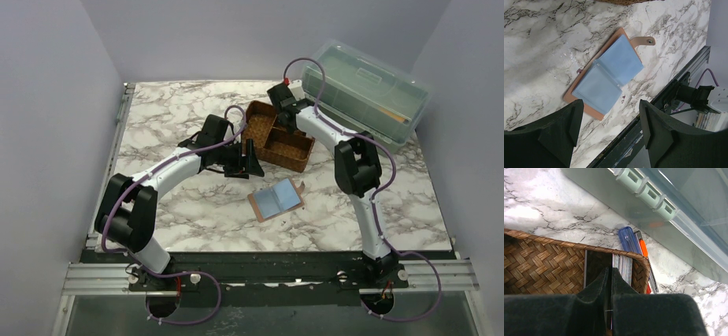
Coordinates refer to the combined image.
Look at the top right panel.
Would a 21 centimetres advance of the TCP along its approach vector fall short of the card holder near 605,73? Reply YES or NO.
NO

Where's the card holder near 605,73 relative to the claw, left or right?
Left.

